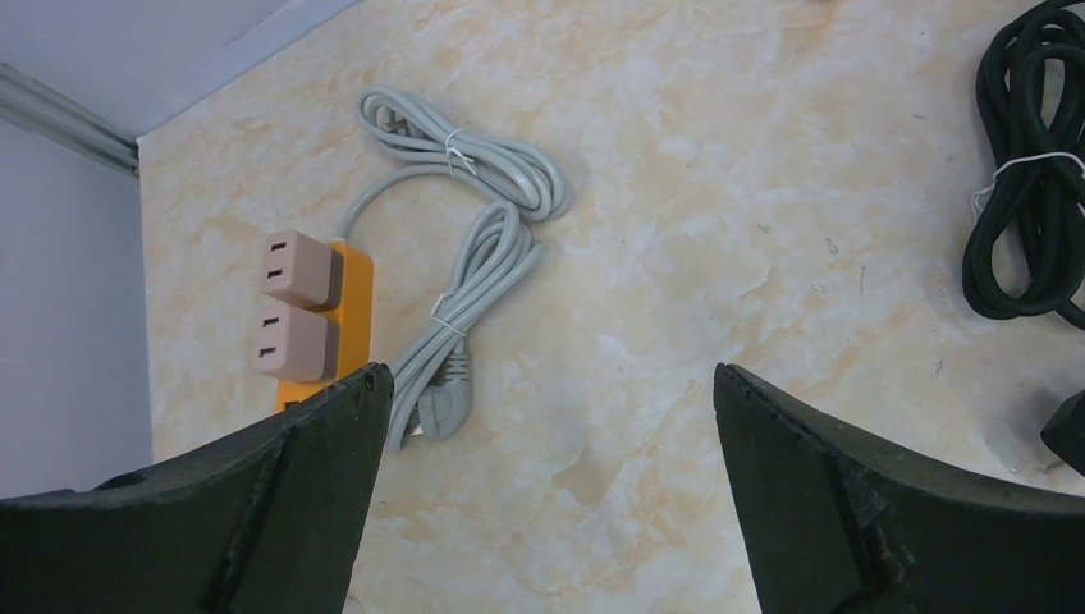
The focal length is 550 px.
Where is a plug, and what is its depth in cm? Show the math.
Position in the image: (300, 333)
Edges: (291, 381), (302, 310)
Apparent span = sqrt((302 - 291)^2 + (381 - 310)^2) = 72 px
True span: about 4.2 cm
Distance = focal length * true span / apparent span = 550 * 4.2 / 72 = 32.1 cm
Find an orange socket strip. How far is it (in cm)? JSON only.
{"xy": [352, 312], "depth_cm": 37.5}
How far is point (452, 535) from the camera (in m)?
0.332
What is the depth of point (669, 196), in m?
0.347
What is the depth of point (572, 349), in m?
0.340
